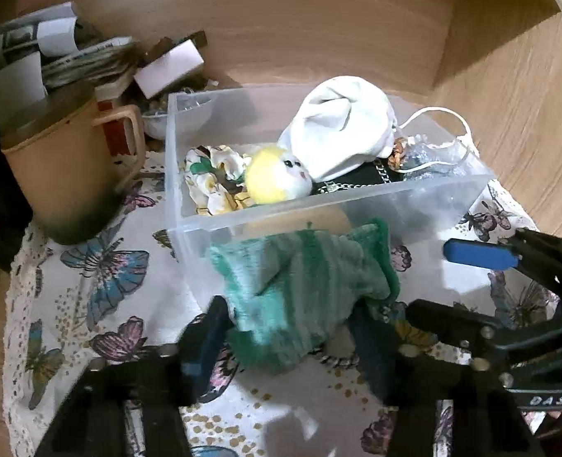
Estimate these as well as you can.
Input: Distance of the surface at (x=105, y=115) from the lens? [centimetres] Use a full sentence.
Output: In this image, the depth of the surface at (x=105, y=115) is roughly 13.5 cm.
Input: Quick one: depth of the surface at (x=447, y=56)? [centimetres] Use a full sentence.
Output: From where the picture was taken, the surface at (x=447, y=56) is about 31.8 cm away.
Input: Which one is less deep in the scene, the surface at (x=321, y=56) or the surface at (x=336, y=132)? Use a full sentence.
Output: Measured from the camera, the closer of the surface at (x=321, y=56) and the surface at (x=336, y=132) is the surface at (x=336, y=132).
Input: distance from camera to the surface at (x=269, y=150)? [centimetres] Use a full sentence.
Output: The z-distance from the camera to the surface at (x=269, y=150) is 16.2 cm.
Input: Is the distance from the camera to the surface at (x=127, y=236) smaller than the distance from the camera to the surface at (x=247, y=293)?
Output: nope
